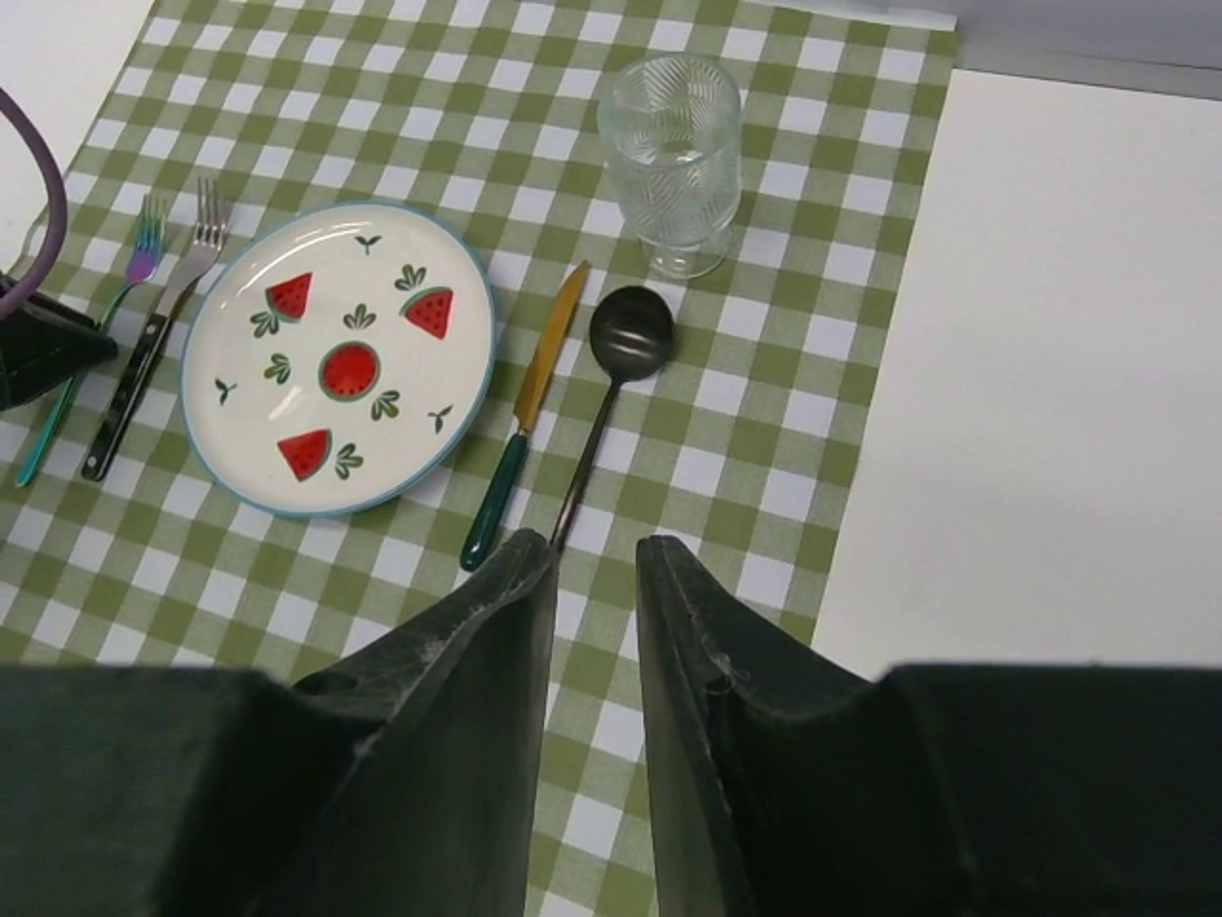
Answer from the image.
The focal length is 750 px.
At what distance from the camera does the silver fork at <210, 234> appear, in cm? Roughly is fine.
~52 centimeters.
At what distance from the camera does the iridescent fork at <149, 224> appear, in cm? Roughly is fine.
~53 centimeters.
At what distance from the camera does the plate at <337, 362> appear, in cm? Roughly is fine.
~46 centimeters.
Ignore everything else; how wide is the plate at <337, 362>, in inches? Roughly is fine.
~8 inches.
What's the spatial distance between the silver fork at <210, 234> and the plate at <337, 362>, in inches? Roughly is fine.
~6 inches.
